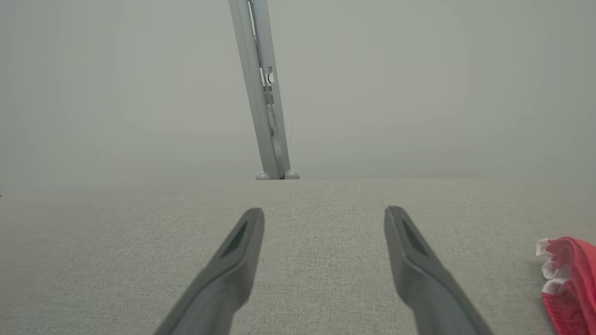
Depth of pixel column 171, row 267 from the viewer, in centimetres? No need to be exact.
Pixel column 171, row 267 is at a depth of 31 centimetres.
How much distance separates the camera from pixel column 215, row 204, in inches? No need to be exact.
Measured from the camera, pixel column 215, row 204 is 17 inches away.
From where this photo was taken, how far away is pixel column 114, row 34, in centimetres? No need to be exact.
Pixel column 114, row 34 sits 72 centimetres from the camera.
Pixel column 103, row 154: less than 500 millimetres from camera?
nope
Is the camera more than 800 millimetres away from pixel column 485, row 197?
nope
